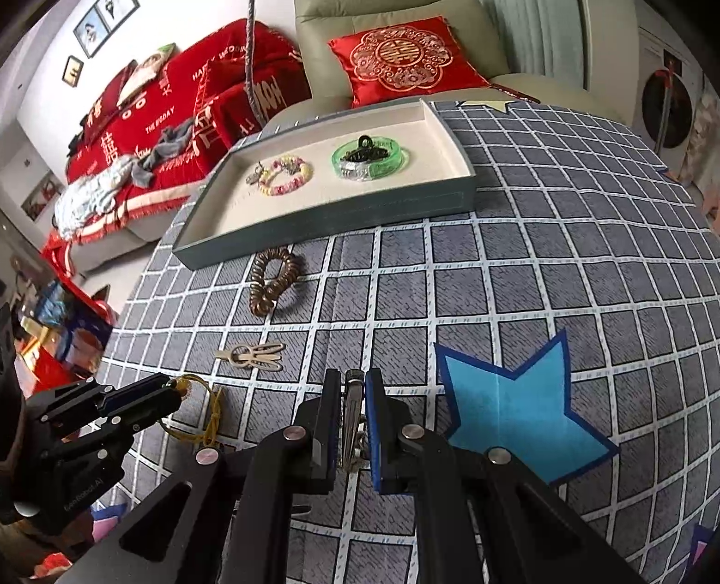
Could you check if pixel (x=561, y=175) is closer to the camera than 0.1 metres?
No

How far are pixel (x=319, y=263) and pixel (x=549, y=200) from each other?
0.212 metres

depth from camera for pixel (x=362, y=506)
0.120 metres

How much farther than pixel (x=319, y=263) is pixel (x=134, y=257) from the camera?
1.320 metres

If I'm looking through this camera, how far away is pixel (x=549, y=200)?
0.205 metres

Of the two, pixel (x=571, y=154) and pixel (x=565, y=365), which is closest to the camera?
Pixel (x=565, y=365)

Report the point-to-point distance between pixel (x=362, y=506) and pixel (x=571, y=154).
0.392 metres

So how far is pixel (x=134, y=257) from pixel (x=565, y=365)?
2.250 metres

